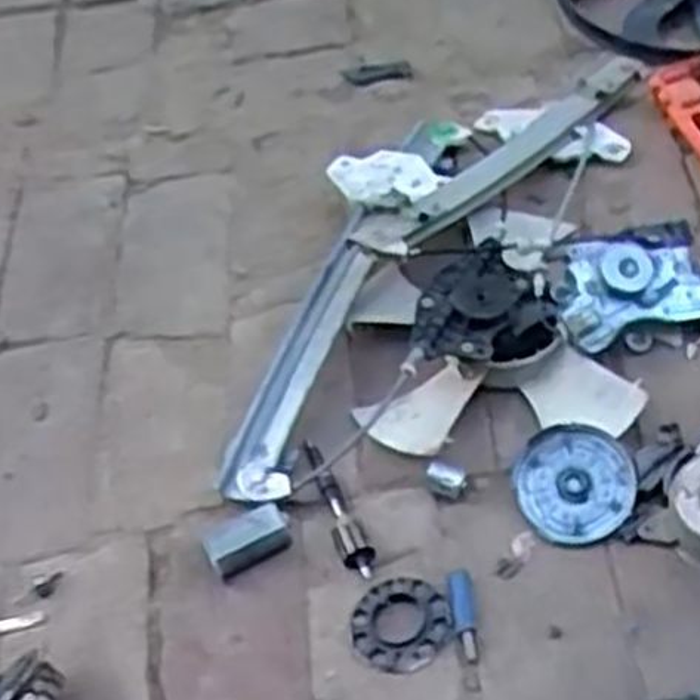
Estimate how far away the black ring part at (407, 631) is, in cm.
88.3
